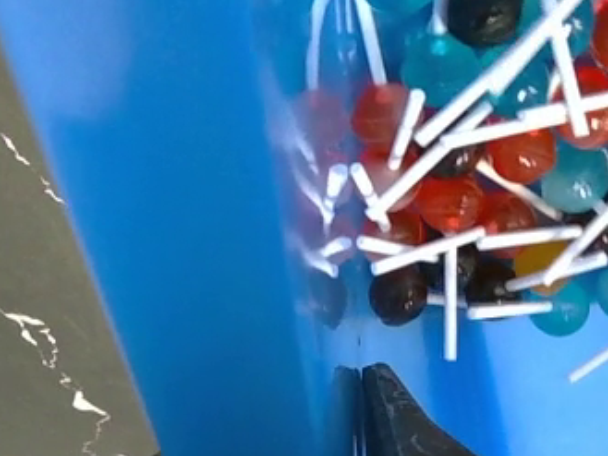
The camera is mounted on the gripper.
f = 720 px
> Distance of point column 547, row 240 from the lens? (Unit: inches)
6.1
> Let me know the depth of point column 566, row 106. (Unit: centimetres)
12.8
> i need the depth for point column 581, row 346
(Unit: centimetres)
17.3
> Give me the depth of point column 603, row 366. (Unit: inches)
6.6
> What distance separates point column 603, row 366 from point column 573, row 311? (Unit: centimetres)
1.8
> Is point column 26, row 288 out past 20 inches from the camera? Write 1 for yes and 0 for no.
0
